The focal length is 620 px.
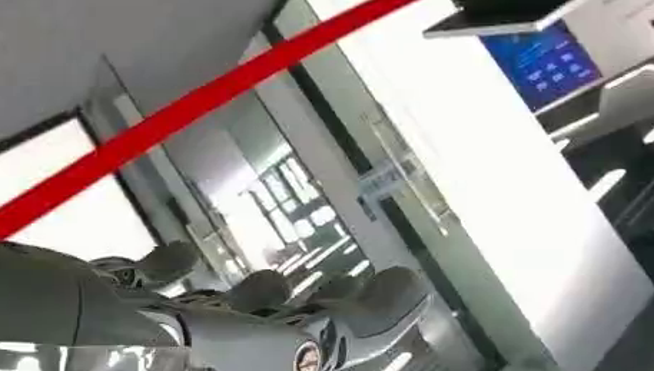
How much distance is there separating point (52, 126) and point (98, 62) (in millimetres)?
596

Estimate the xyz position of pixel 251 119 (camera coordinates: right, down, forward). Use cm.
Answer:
(-60.9, -52.4, 485.6)

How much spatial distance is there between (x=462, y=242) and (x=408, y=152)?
2.136 feet

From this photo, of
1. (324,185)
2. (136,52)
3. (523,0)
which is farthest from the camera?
(324,185)

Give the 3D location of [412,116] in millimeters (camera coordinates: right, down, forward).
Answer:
(517, -427, 3843)

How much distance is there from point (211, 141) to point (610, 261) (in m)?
2.97

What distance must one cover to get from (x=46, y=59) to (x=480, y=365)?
11.223ft

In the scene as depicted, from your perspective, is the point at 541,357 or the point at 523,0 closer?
the point at 523,0

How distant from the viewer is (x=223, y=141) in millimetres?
4849

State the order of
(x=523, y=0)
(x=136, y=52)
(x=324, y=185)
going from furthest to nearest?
(x=324, y=185)
(x=136, y=52)
(x=523, y=0)

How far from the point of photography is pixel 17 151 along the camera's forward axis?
320.5cm

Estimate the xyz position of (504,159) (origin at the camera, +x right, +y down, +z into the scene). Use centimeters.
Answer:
(114.6, -17.6, 415.7)

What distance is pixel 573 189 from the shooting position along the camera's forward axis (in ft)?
14.50

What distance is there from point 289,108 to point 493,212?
5.329ft

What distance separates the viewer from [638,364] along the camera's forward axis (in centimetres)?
391.9

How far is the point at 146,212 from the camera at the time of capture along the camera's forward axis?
3532mm

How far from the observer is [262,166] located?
4916 millimetres

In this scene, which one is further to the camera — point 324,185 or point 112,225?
point 324,185

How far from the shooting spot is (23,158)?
3.21 meters

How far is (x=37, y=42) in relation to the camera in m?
2.37

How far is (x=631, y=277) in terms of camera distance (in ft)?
14.77

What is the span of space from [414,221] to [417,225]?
38 mm
